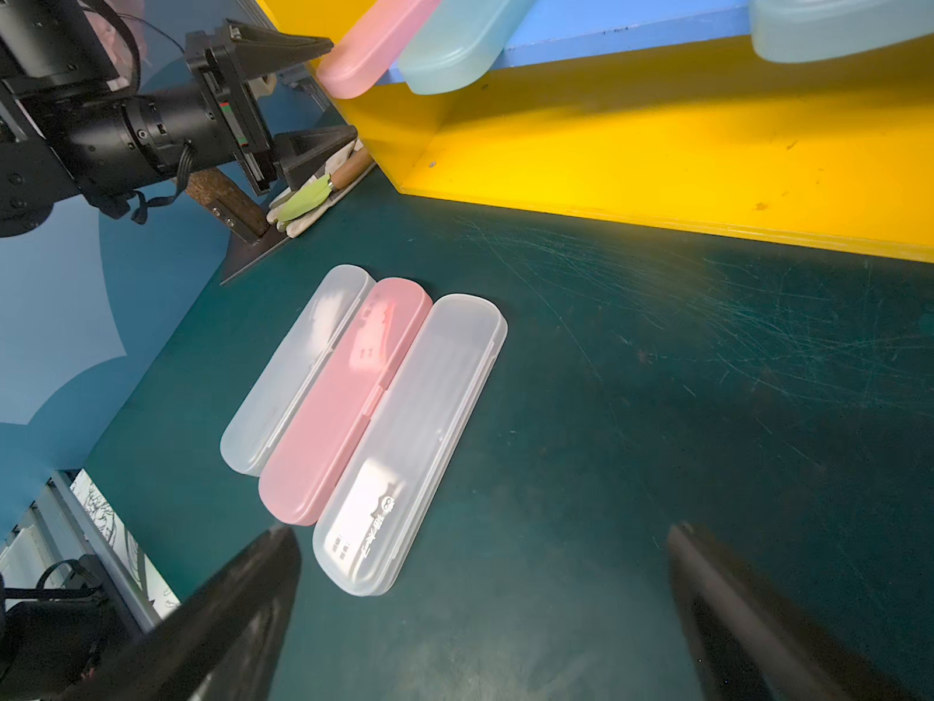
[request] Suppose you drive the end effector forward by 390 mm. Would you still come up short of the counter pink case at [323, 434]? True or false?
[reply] False.
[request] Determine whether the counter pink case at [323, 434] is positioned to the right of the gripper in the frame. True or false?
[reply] False.
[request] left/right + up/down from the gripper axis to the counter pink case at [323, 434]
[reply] Left by 139 mm, down by 143 mm.
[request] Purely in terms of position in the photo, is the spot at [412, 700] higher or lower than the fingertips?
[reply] Lower.
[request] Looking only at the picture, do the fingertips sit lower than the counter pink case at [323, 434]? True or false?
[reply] True.
